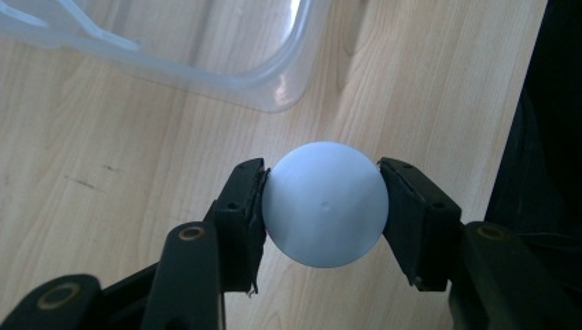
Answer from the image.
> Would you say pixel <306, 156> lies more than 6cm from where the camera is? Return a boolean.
true
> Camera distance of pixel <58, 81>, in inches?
Pixel <58, 81> sits about 10.1in away.
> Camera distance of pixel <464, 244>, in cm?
It's about 6.7cm away.
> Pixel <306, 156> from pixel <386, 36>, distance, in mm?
Looks like 177mm.
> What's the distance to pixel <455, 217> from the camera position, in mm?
It's roughly 71mm from the lens.
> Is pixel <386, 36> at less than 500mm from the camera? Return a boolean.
true
